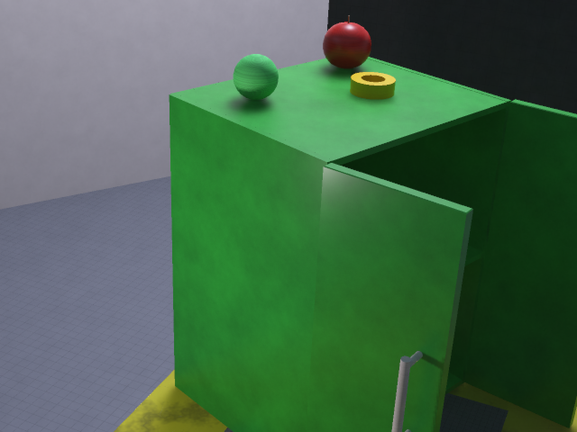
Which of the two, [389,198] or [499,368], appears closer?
[389,198]

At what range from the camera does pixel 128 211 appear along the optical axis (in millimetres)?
3640

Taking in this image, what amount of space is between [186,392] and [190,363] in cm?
6.1

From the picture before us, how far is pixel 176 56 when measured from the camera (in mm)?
3757

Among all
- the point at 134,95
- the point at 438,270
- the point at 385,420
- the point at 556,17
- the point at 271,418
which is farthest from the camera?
the point at 134,95

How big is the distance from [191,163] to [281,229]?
17.2 cm

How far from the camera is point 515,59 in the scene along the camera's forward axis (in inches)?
59.55

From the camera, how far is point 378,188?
86.5cm

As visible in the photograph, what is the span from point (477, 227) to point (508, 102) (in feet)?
0.621

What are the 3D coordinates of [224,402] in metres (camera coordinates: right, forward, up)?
(-0.088, 1.195, -0.260)

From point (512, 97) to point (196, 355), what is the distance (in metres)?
0.745

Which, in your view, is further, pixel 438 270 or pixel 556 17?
pixel 556 17

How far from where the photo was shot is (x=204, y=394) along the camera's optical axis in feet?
4.037

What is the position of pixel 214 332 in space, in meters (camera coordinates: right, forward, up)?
(-0.101, 1.165, -0.158)

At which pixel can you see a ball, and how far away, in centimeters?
(255,76), 104.7 centimeters

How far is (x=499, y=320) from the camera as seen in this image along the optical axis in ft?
4.086

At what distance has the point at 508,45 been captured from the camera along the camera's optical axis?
4.945ft

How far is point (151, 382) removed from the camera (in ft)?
8.514
